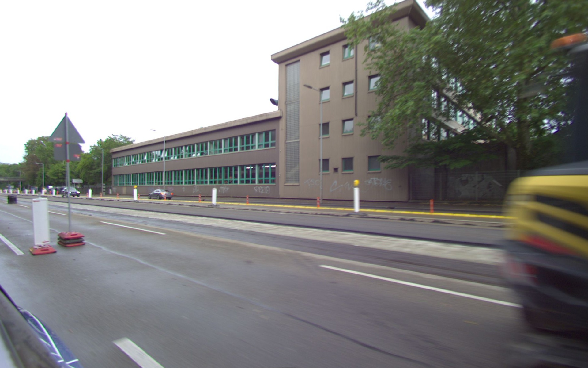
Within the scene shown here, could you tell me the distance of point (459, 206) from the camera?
22.1m

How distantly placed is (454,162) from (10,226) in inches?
1003

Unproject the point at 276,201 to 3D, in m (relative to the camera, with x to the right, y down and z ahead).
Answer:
(-1.42, 2.07, 34.20)

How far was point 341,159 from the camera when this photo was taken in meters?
30.3

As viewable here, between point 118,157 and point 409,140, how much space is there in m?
67.9

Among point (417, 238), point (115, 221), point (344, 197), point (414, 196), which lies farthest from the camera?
point (344, 197)

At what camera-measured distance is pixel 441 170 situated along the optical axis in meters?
26.4

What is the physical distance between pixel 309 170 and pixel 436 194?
12.6m

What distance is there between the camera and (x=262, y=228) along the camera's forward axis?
11.4 metres

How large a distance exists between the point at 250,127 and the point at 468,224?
32607 millimetres

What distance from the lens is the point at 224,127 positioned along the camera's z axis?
4262cm

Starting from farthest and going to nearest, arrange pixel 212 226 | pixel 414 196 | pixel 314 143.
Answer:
pixel 314 143
pixel 414 196
pixel 212 226

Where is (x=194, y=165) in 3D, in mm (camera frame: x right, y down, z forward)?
(-14995, -2653, 48363)

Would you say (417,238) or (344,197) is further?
(344,197)

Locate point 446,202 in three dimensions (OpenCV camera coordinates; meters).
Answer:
(12.34, 1.47, 23.98)

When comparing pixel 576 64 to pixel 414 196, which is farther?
pixel 414 196

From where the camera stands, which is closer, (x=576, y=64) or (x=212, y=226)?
(x=576, y=64)

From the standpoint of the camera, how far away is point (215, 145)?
46624 mm

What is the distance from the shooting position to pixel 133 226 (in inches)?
477

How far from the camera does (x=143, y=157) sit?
201 feet

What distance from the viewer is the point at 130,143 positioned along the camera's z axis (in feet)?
249

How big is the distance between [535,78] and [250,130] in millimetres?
38169

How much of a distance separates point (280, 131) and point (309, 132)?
14.0ft
